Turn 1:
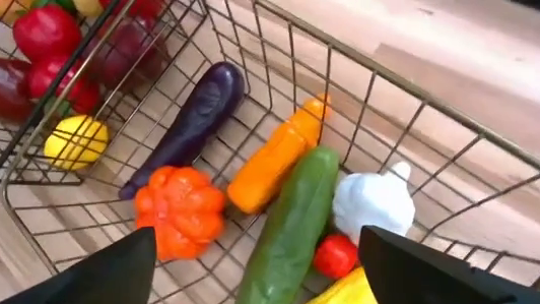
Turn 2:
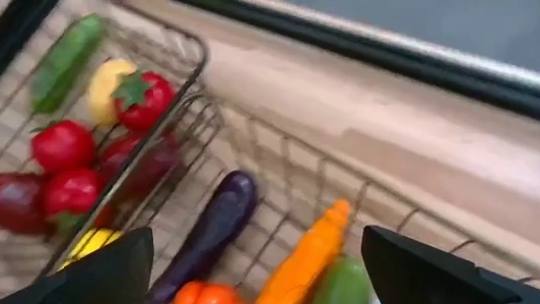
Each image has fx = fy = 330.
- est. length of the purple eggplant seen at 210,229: 5.6 inches
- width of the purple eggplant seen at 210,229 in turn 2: 1.5 inches
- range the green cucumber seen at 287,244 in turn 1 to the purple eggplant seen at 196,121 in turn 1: 5.3 inches
